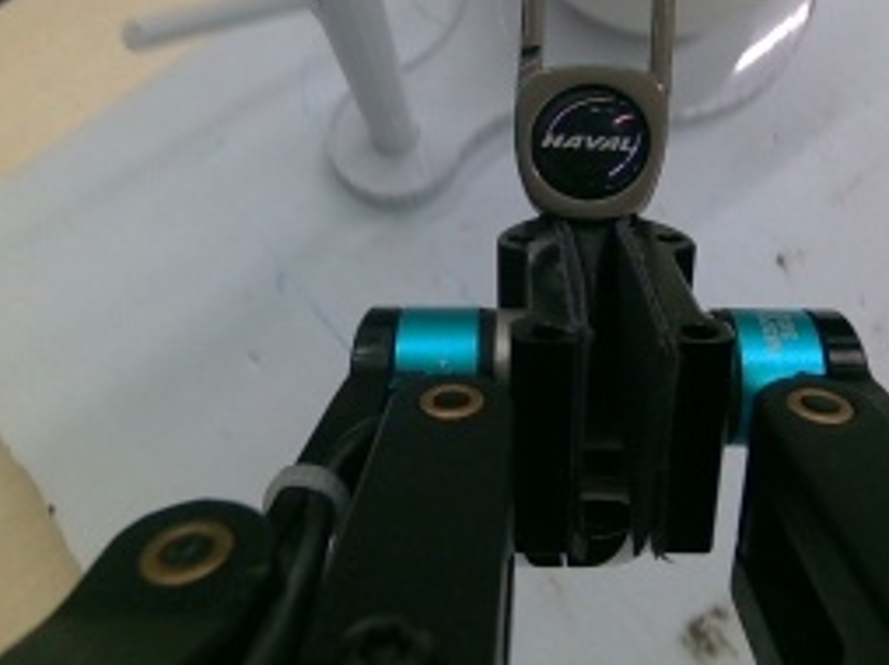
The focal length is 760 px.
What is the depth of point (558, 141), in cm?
12.3
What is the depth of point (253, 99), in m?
0.343
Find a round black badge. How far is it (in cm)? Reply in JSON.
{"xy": [589, 145], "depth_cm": 12.3}
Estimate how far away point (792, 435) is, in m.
0.071
